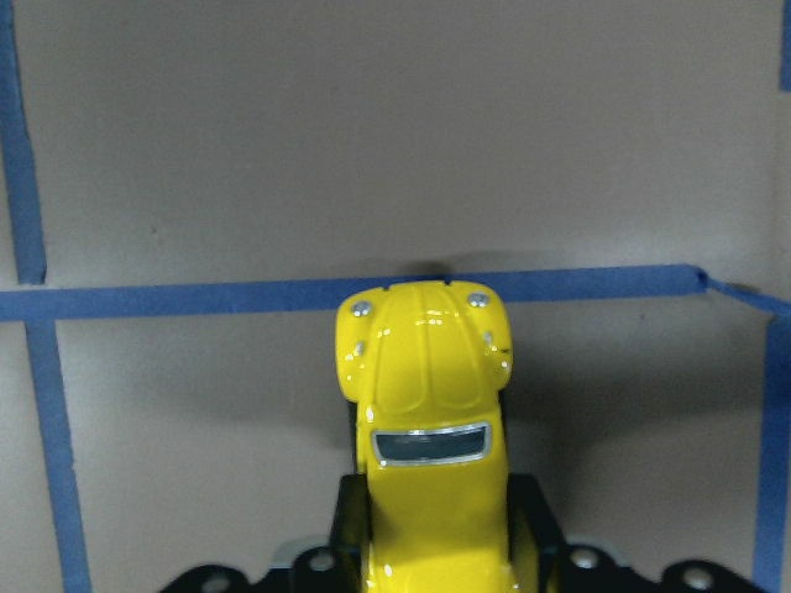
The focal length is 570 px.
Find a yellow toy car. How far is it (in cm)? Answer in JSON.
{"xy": [427, 420], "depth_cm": 15.2}
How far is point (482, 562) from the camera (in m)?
0.150
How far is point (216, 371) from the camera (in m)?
0.191
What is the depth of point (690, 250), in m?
0.182
